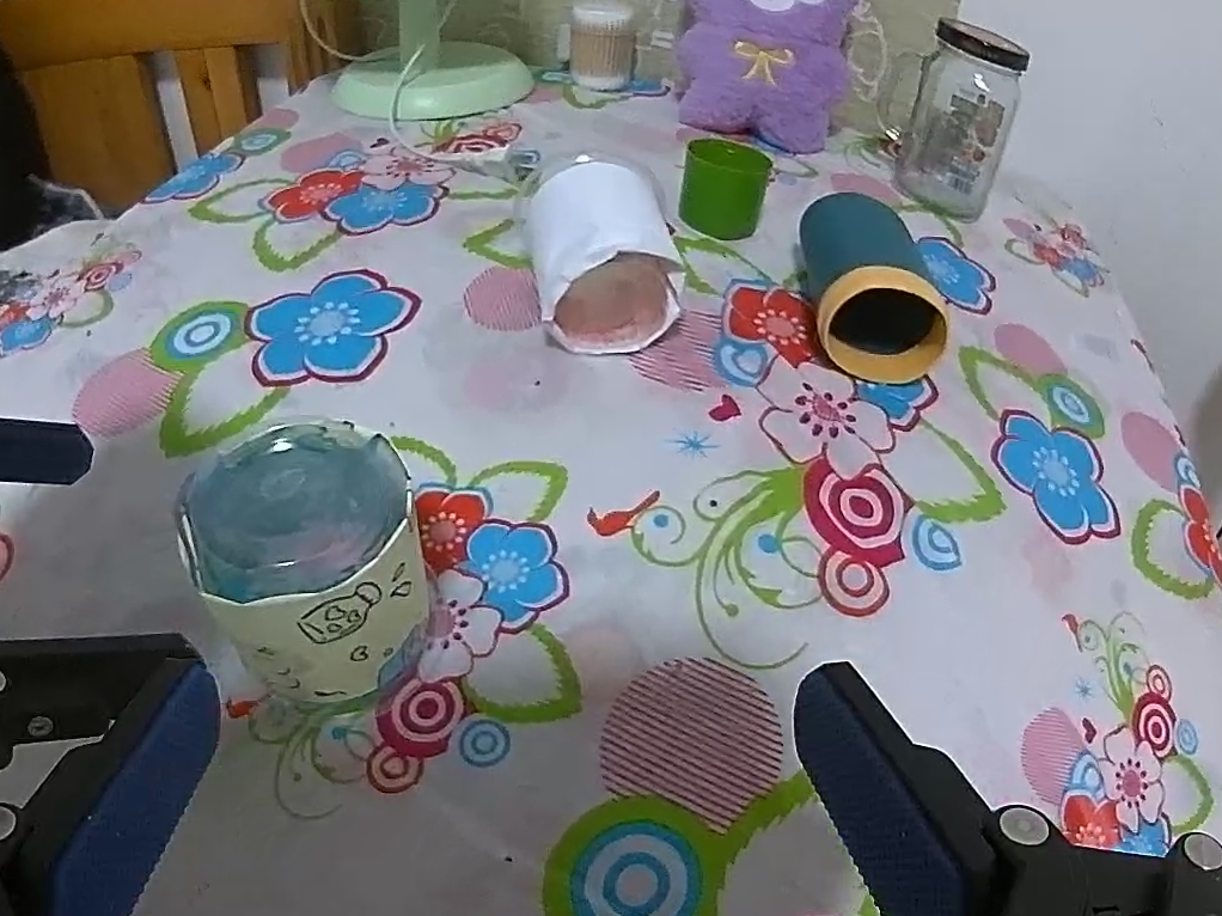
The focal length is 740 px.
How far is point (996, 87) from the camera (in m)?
0.37
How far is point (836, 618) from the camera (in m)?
0.24
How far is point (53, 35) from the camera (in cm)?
70.3
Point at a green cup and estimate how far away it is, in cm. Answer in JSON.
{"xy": [726, 178], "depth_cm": 38.1}
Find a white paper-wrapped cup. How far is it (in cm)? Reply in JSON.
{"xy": [600, 243], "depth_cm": 29.1}
